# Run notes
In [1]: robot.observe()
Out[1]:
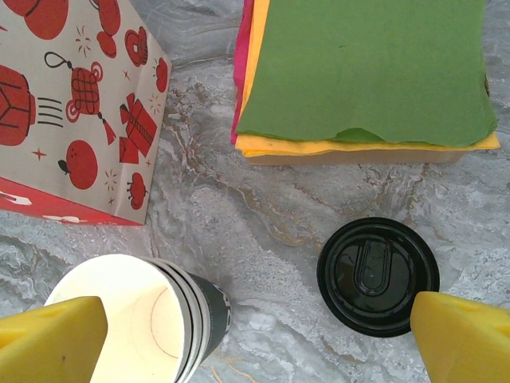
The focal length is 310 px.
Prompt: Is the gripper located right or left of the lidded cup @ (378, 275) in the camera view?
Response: left

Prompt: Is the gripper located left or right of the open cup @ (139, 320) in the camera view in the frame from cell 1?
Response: right

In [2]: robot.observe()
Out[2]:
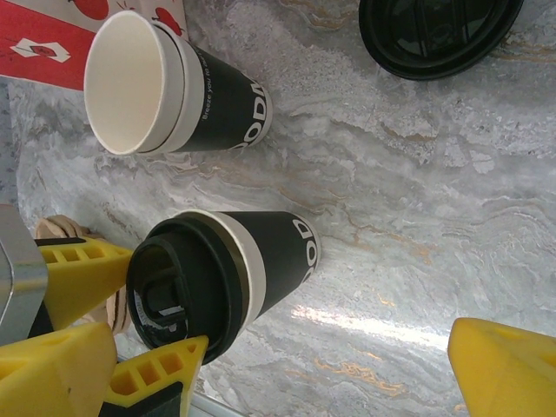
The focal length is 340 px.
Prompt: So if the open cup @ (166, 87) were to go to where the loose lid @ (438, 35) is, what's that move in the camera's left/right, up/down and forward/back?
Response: right: 16.4 cm; up: 3.8 cm; forward: 1.7 cm

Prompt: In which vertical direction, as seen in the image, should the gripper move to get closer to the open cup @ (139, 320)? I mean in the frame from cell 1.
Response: down

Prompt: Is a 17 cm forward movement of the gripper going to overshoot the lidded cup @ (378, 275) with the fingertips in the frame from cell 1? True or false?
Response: true

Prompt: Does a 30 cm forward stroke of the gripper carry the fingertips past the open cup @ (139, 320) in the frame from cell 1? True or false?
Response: true

